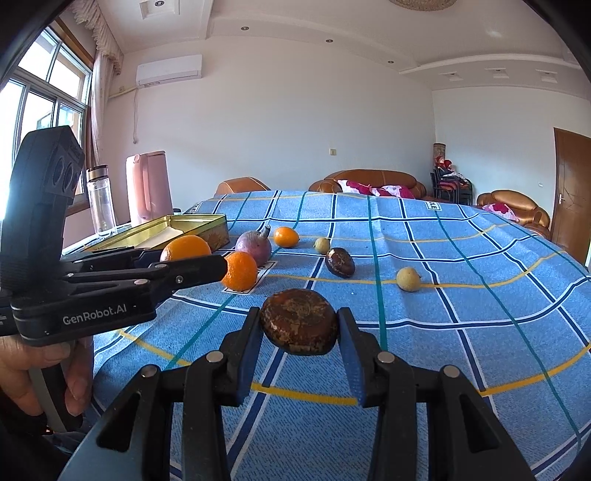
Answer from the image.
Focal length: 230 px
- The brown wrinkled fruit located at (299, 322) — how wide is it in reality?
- Around 37mm.
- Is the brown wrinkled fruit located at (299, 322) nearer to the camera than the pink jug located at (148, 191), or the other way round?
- The brown wrinkled fruit.
